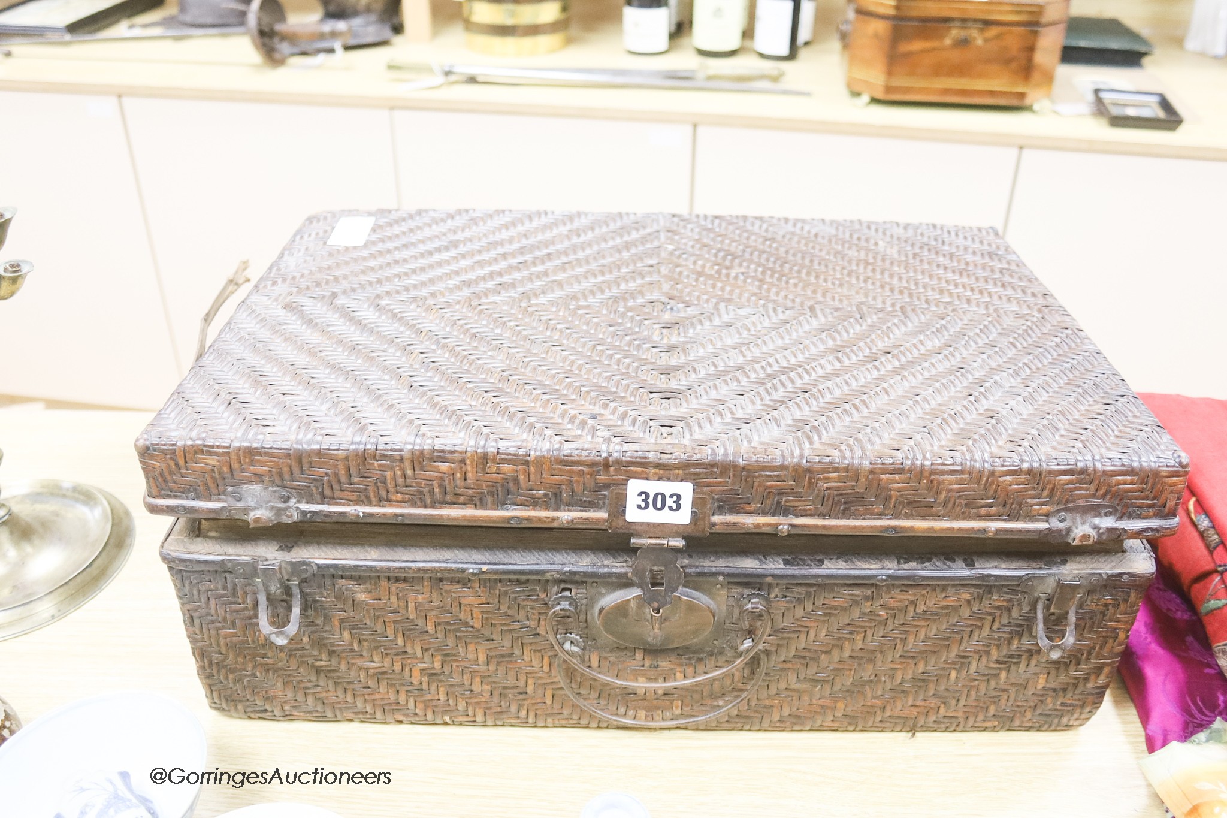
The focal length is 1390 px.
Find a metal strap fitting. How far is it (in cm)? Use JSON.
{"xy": [1086, 522], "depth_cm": 79.8}
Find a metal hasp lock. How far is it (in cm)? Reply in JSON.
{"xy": [656, 601], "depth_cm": 81.5}
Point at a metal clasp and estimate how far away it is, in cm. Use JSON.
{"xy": [656, 570], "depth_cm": 81.5}
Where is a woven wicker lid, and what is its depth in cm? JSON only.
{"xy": [660, 380], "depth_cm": 84.1}
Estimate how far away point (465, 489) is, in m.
0.792
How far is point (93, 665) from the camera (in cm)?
89.8
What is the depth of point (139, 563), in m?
0.982
